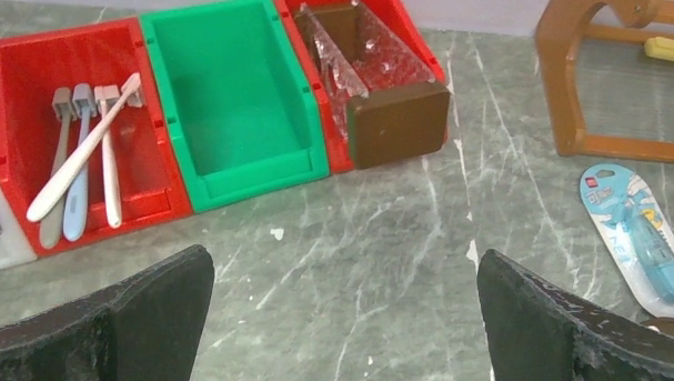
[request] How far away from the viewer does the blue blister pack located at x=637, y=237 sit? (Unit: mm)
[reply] 438 mm.
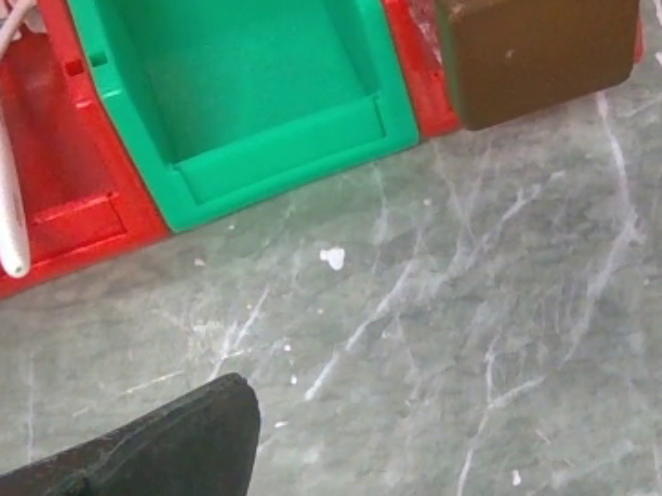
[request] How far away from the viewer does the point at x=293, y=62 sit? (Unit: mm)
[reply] 425 mm.
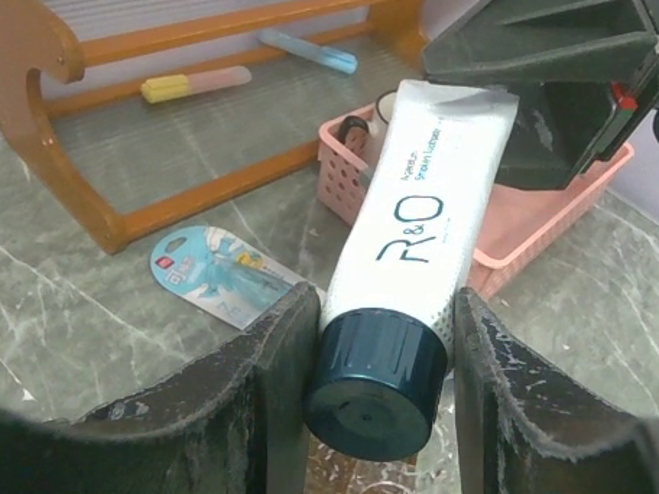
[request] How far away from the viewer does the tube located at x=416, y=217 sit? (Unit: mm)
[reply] 153 mm.
